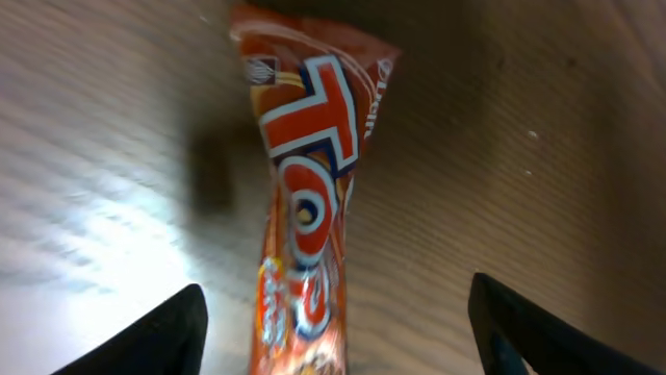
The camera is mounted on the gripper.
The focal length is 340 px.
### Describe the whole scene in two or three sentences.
A narrow, shiny wrapper with large printed lettering lies on a smooth brownish surface. Bright light reflects off the surface on the left, and the right side is darker. Two dark gripper tips show at the bottom of the view.

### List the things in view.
A printed packet, a brownish surface, two gripper tips

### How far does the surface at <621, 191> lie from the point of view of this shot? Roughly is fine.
~7in

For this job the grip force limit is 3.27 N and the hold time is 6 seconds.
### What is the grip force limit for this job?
3.27 N

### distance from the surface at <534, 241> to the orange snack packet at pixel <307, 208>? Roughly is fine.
~5in

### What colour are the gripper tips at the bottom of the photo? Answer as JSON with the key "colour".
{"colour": "black"}

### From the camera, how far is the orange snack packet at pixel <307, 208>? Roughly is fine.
~4in

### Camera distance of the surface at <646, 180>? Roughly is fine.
~7in

